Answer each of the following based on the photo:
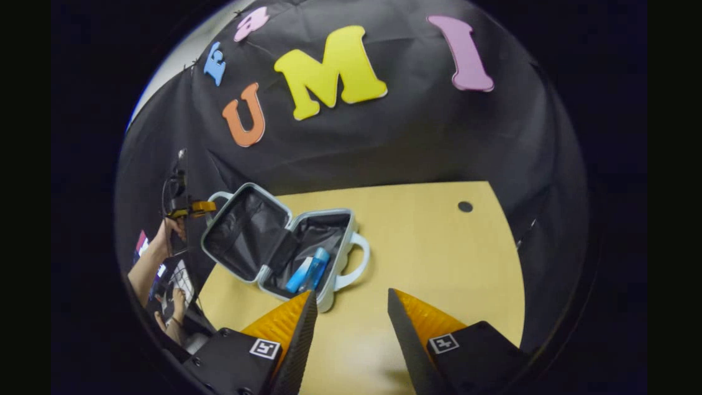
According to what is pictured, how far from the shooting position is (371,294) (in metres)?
0.442

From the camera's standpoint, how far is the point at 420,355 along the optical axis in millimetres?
65

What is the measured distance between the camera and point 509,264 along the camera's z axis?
35.9 cm

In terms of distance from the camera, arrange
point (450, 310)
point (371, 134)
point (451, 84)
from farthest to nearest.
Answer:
point (371, 134)
point (451, 84)
point (450, 310)

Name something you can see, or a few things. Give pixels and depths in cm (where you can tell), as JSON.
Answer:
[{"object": "lid", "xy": [240, 233]}, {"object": "wooden table", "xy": [436, 258], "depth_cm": 46.7}, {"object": "pale blue suitcase", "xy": [330, 289], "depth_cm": 43.4}]

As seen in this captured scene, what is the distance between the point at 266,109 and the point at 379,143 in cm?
48.1

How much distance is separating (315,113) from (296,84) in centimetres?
15.6

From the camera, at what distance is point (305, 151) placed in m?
0.821

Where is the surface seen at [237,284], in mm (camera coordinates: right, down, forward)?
(-429, 353, 608)

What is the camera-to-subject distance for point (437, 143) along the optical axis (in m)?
0.661

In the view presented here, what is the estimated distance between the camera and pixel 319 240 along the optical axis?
2.025ft

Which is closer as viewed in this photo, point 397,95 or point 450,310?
point 450,310

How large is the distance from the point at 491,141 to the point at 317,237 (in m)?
0.719

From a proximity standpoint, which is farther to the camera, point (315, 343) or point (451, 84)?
point (451, 84)

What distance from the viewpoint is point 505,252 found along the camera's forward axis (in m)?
0.391

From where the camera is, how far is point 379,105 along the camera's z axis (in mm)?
638

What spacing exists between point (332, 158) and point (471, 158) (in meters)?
0.540

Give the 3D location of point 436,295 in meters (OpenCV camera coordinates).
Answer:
(0.196, 0.241, 0.378)
